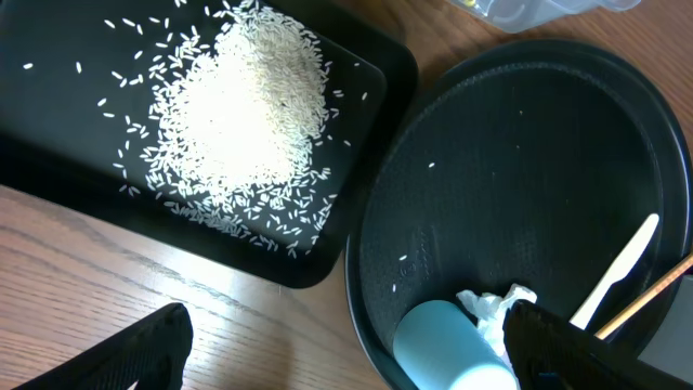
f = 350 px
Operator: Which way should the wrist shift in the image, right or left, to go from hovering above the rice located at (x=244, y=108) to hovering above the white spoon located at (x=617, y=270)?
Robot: right
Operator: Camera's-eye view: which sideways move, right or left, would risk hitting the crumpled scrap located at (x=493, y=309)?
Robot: right
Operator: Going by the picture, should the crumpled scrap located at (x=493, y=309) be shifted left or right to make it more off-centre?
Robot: right
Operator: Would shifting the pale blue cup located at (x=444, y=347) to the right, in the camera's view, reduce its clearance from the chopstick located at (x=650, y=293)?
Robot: yes
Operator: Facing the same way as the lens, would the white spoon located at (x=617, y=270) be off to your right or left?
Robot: right
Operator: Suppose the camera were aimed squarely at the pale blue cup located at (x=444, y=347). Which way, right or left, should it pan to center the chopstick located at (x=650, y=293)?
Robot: right
